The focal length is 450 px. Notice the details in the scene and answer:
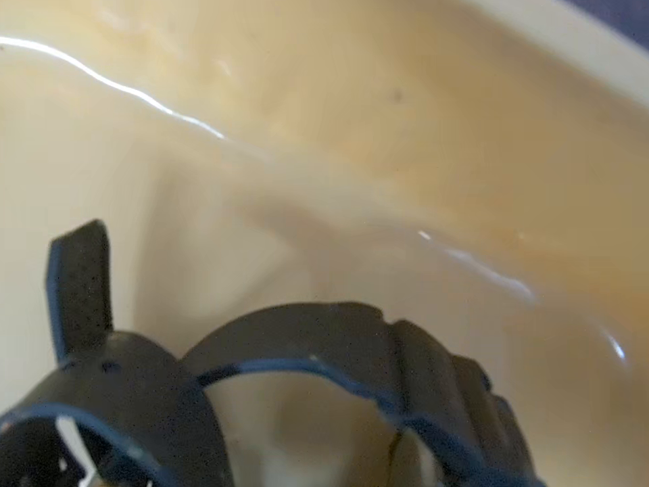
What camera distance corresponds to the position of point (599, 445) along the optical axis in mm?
139

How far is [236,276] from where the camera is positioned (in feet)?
0.364

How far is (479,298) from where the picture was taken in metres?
0.128

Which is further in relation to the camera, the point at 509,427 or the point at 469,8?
the point at 509,427

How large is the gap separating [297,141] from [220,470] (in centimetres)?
6.8

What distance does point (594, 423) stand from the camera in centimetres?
13.8

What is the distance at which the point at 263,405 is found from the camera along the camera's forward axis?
113 mm

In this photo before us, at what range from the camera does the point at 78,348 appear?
78 mm

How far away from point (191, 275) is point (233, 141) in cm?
3.2

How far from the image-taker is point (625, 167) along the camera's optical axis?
0.248 feet

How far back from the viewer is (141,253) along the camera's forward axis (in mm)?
104

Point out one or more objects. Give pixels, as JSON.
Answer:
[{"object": "black watch", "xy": [318, 333]}]

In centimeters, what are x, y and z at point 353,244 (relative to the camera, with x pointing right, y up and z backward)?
(0.6, -0.1, -11.8)

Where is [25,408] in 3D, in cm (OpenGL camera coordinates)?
(-4.6, -2.4, -6.2)

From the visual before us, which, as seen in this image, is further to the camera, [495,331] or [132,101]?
[495,331]

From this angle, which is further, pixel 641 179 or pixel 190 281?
pixel 190 281

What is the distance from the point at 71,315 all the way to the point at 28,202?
35 mm

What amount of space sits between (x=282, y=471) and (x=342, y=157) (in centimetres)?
7.5
